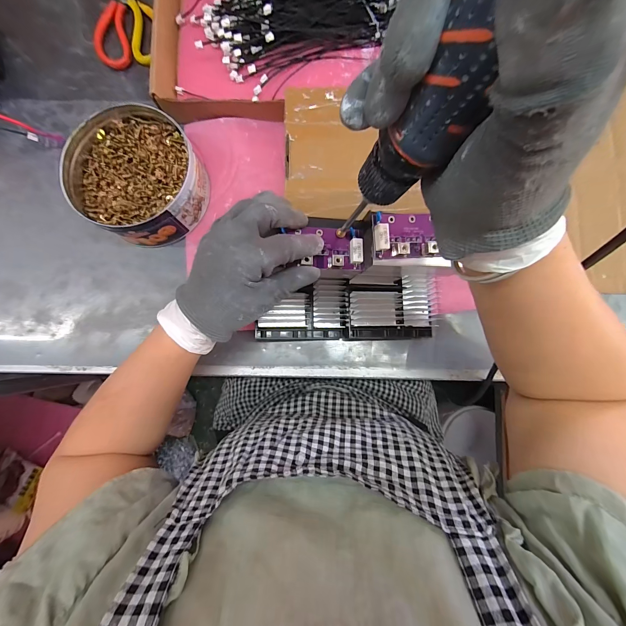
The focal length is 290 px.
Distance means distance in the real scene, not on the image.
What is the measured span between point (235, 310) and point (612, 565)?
0.262m

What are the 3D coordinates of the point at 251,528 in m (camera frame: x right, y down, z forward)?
(-0.040, 0.140, 0.184)

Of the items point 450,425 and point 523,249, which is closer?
point 523,249

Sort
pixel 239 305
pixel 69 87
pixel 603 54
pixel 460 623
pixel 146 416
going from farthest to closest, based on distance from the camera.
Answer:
pixel 69 87, pixel 146 416, pixel 239 305, pixel 460 623, pixel 603 54

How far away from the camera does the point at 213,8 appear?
37.2 cm

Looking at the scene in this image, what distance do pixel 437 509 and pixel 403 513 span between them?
24 millimetres

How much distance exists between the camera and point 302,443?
24.2 cm

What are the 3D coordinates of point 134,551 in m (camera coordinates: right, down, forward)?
(-0.113, 0.151, 0.178)

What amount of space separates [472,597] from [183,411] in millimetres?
1026

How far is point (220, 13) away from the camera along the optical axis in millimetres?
372

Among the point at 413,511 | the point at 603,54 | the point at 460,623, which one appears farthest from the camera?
the point at 413,511

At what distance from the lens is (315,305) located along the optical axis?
0.341 m

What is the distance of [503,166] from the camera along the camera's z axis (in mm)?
101

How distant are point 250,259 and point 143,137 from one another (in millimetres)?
265

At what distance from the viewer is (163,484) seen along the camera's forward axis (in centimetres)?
25.3

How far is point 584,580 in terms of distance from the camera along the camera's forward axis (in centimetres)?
14.7

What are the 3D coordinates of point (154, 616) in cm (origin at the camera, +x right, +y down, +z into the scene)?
(-8.0, 15.4, 14.2)

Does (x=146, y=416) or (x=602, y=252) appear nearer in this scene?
(x=602, y=252)

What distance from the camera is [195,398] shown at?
109.6 cm

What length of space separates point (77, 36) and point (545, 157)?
613 millimetres

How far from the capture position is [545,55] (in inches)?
2.72

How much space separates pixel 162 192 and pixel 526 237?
1.178 feet

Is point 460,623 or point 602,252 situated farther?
point 602,252
